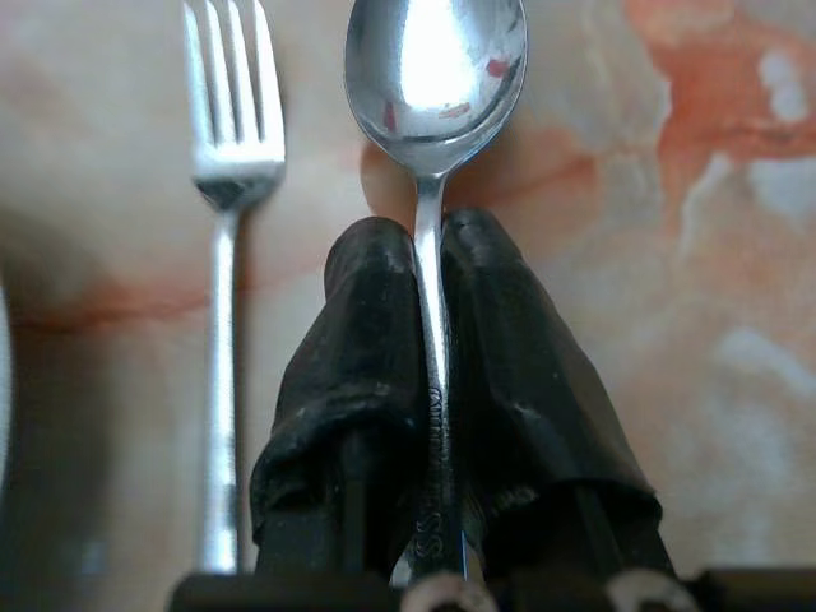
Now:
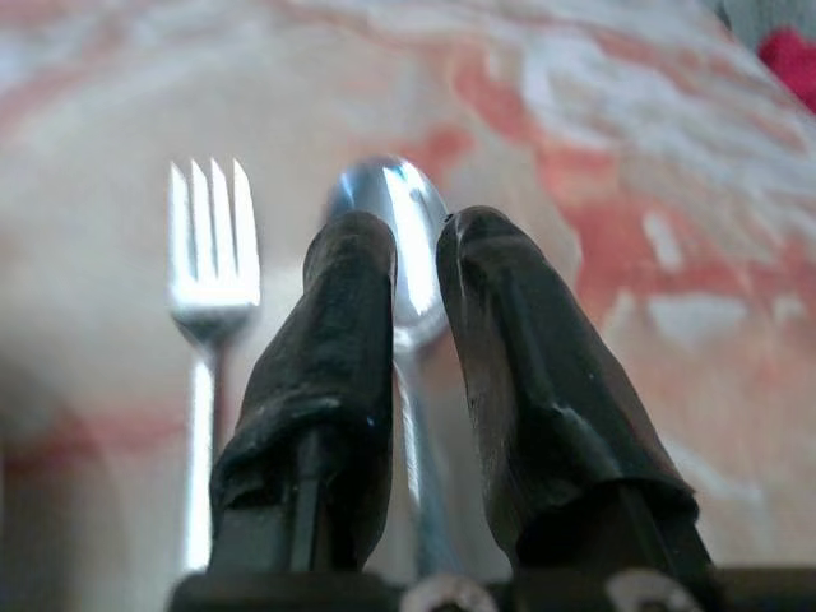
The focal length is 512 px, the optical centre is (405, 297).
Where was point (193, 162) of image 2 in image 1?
[209, 5]
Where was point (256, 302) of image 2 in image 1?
[280, 163]
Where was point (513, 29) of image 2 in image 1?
out of view
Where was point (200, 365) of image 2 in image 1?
[224, 235]
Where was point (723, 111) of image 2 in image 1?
out of view
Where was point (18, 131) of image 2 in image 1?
out of view
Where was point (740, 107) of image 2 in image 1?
out of view
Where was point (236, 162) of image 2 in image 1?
[262, 4]
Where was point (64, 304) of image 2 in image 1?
[88, 169]
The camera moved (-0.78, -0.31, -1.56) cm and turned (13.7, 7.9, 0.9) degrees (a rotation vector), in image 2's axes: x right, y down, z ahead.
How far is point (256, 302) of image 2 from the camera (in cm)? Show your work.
Match in image 1: (280, 163)
Lens distortion: small
With the camera's turn undone = (280, 163) rotated by (-13.7, -7.9, -0.9) degrees = (206, 288)
Parallax in x = 206 - 256 = -50 px
Pixels from centre = 206 - 405 = -199 px
Depth = (focal length * move right - pixels from centre * move ahead) / parallax = (512 * (-0.78) - (-199) * (-1.56)) / (-50) = (-399.36 - 310.44) / (-50) = -709.8 / (-50) = 14.2 cm
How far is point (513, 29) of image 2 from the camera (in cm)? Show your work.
Match in image 1: out of view, so can't triangulate
Estimated depth ~ 28.0 cm
